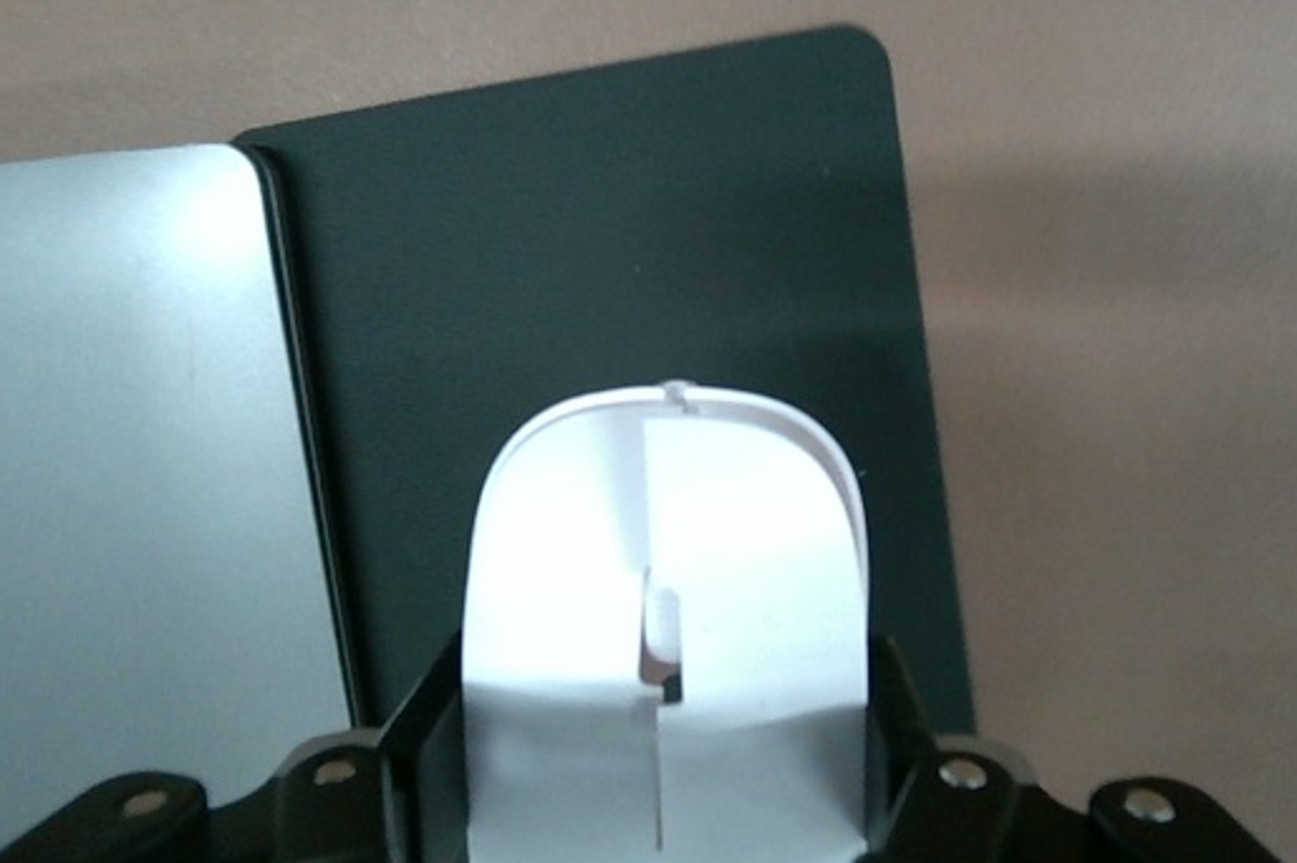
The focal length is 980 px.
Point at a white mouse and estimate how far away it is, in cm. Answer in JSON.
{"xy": [664, 687], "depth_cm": 12.7}
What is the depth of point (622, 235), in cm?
23.8
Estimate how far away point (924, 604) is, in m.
0.249
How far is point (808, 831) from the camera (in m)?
0.129
